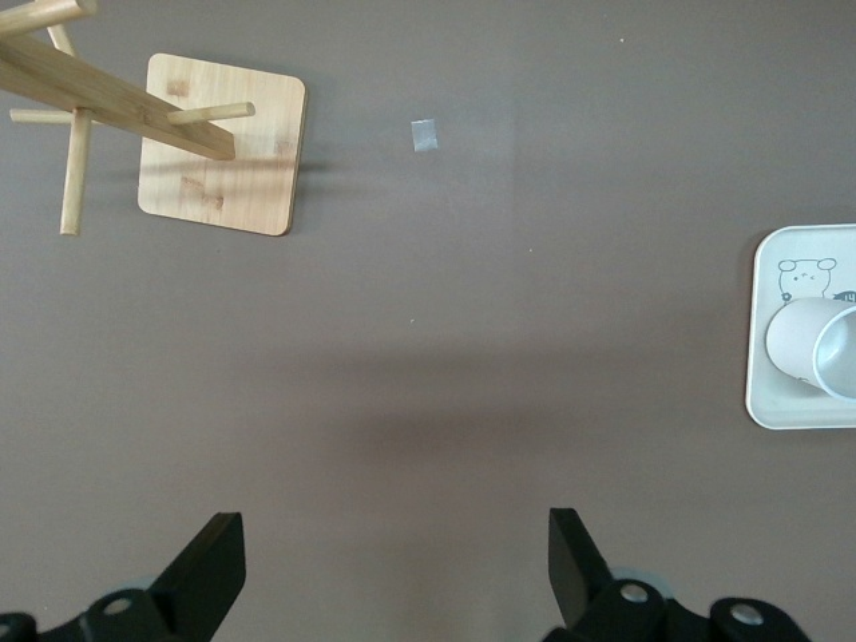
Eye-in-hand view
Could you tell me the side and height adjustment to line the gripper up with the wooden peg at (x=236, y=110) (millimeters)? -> left: 135 mm; up: 202 mm
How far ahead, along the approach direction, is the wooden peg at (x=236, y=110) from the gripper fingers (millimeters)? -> about 235 mm
